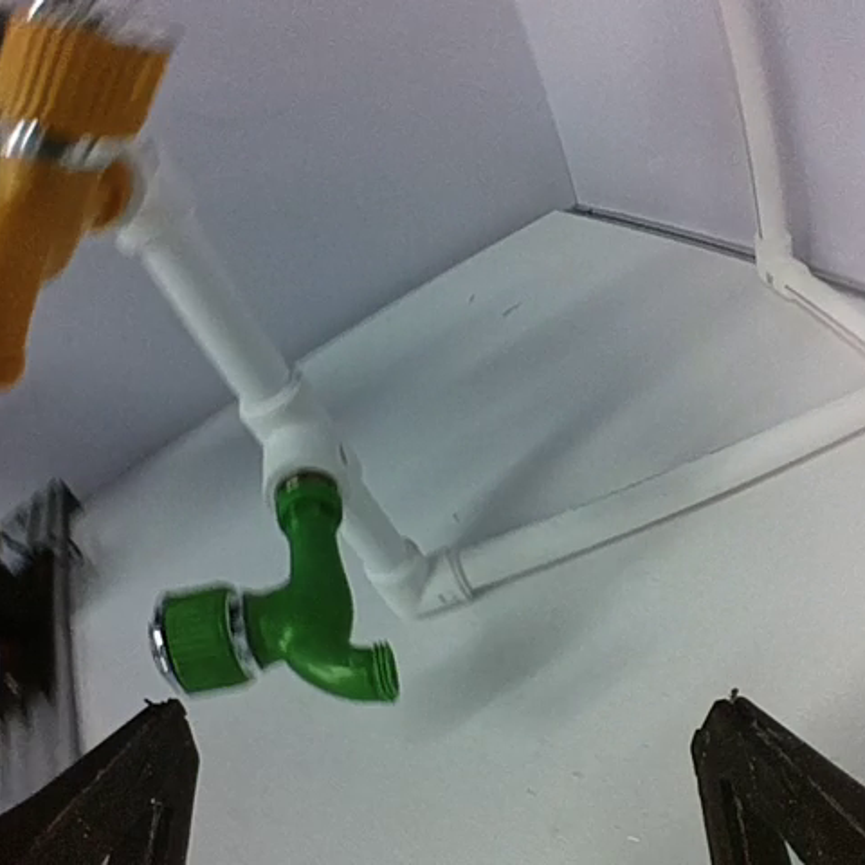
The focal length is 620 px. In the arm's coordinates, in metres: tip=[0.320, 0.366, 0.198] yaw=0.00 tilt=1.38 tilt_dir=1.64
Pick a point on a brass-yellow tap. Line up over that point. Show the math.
Brass-yellow tap: pixel (35, 200)
Where the gripper would land: below the image
Gap right in the image ~ -0.057 m
Gap up in the image ~ 0.071 m
Image right, in the arm's axes = (cos(yaw), sin(yaw)) = (cos(0.00), sin(0.00)) = (1.000, 0.000)
Image up, in the arm's axes = (-sin(yaw), cos(yaw)) = (0.000, 1.000)
Move = gap right * image right + gap up * image up = -0.057 * (1.000, 0.000) + 0.071 * (0.000, 1.000) = (-0.057, 0.071) m
New position = tip + move = (0.320, 0.366) + (-0.057, 0.071) = (0.263, 0.437) m
Distance to move = sqrt((-0.057)**2 + 0.071**2) = 0.091 m
Lined up to begin with (within 0.02 m)? 0.091 >= 0.02, so no
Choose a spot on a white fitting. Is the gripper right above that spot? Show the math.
White fitting: pixel (309, 453)
Where the gripper would land: below the image
Gap right in the image ~ -0.081 m
Gap up in the image ~ 0.161 m
Image right, in the arm's axes = (cos(yaw), sin(yaw)) = (cos(0.00), sin(0.00)) = (1.000, 0.000)
Image up, in the arm's axes = (-sin(yaw), cos(yaw)) = (0.000, 1.000)
Move = gap right * image right + gap up * image up = -0.081 * (1.000, 0.000) + 0.161 * (0.000, 1.000) = (-0.081, 0.161) m
New position = tip + move = (0.320, 0.366) + (-0.081, 0.161) = (0.239, 0.527) m
Distance to move = sqrt((-0.081)**2 + 0.161**2) = 0.180 m
Lined up (within 0.02 m)? 0.180 >= 0.02, so no
